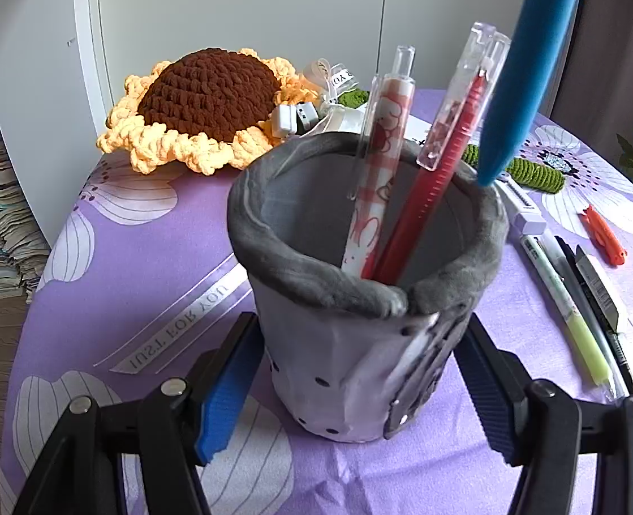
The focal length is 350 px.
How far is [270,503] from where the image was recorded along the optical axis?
0.11 meters

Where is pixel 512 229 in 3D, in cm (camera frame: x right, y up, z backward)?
(13.3, 1.7, -21.0)

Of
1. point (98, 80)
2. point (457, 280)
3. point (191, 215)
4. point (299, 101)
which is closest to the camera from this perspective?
point (457, 280)

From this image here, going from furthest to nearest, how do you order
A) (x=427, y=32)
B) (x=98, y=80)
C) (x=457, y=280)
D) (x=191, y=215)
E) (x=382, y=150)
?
(x=427, y=32)
(x=98, y=80)
(x=191, y=215)
(x=382, y=150)
(x=457, y=280)

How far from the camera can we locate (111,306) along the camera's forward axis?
0.17m

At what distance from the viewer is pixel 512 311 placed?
16.9 centimetres

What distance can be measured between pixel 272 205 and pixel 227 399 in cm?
5.5

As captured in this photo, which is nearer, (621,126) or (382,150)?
(382,150)

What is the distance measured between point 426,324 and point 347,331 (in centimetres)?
1.5

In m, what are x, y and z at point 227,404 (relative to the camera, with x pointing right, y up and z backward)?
(-0.026, -0.041, -0.089)

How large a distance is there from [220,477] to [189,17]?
0.61 meters

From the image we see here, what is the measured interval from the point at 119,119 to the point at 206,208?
5.01 inches

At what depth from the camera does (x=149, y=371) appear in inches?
5.79

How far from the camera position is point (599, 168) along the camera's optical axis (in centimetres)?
29.5

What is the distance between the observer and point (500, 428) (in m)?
0.07

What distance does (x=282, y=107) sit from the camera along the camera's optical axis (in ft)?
0.78

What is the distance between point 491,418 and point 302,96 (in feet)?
0.84

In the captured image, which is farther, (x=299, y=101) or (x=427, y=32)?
(x=427, y=32)

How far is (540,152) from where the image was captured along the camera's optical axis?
304 mm

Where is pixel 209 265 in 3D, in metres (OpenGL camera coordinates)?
(-0.063, -0.006, -0.198)

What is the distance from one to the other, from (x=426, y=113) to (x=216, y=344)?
34.3 centimetres

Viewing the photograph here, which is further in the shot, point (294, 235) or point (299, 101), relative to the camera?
point (299, 101)

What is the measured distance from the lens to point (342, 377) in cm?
8.2
